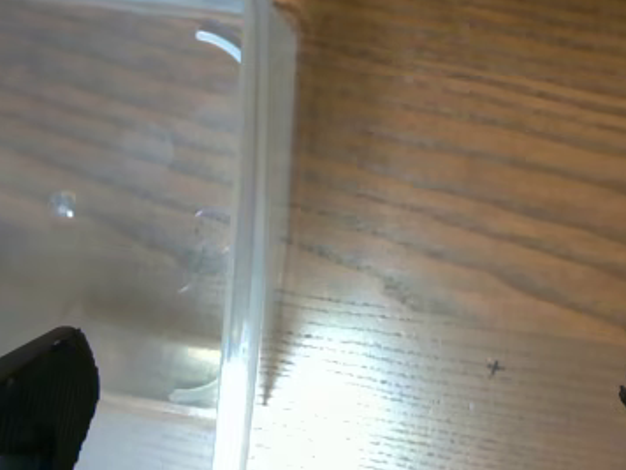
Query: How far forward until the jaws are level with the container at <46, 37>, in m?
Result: 0.145 m.
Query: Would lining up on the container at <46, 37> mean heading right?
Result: No.
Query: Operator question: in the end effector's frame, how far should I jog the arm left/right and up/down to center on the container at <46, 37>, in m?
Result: 0.118 m to the left; 0.025 m up.
